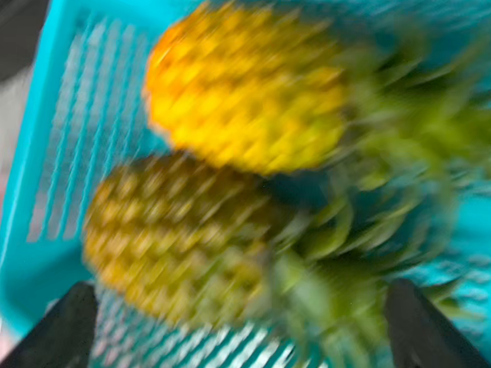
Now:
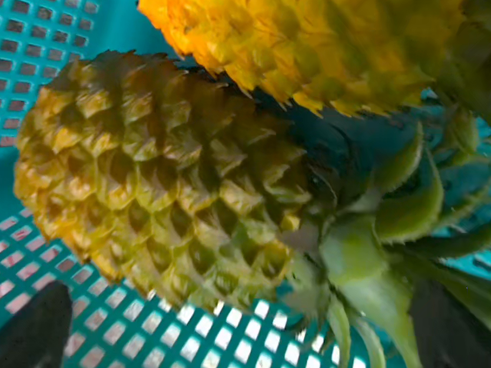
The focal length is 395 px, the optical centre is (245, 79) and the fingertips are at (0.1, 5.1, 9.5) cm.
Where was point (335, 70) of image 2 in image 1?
[261, 140]
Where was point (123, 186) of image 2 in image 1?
[143, 239]
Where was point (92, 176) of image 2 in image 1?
[127, 234]
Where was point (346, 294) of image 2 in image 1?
[290, 300]
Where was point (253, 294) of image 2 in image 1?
[236, 311]
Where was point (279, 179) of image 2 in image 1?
[245, 219]
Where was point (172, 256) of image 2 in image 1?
[175, 285]
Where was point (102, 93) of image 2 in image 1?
[132, 179]
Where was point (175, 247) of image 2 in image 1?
[176, 278]
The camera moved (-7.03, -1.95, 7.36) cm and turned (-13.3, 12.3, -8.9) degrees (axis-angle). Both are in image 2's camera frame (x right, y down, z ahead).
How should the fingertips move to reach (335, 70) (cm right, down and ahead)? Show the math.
In image 1: (261, 140)
Lens distortion: small
Without the rotation = (261, 140) rotated by (13.3, -12.3, 8.9) degrees = (173, 43)
Shift in x = 173 − 335 = -162 px
Pixels from centre = 173 − 245 = -72 px
Depth = (focal length × move right − pixels from centre × move ahead) ÷ shift = (395 × (-7.03) − (-72) × 7.36) ÷ (-162) = (-2776.85 − (-529.92)) ÷ (-162) = -2246.93 ÷ (-162) = 13.9 cm
Right of the camera = (x − centre x) × depth ÷ focal length = (335 − 245) × 13.9 ÷ 395 = 3.2 cm
Down from the camera = (y − centre y) × depth ÷ focal length = (70 − 79) × 13.9 ÷ 395 = -0.3 cm
From the fingertips = (right, down, depth) − fingertips = (3.2, -0.3, 13.9) − (0.1, 5.1, 9.5) = (3.1, -5.4, 4.4) cm
Between the fingers? no
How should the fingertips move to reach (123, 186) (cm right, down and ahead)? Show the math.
In image 1: (143, 239)
Lens distortion: small
Without the rotation = (143, 239) rotated by (13.3, -12.3, 8.9) degrees = (37, 125)
Shift in x = 37 − 123 = -86 px
Pixels from centre = 37 − 245 = -208 px
Depth = (focal length × move right − pixels from centre × move ahead) ÷ shift = (395 × (-7.03) − (-208) × 7.36) ÷ (-86) = (-2776.85 − (-1530.88)) ÷ (-86) = -1245.97 ÷ (-86) = 14.5 cm
Right of the camera ≈ -4.4 cm
Down from the camera ≈ 3.7 cm
From the fingertips = (right, down, depth) − fingertips = (-4.4, 3.7, 14.5) − (0.1, 5.1, 9.5) = (-4.5, -1.4, 5.0) cm
Between the fingers? no
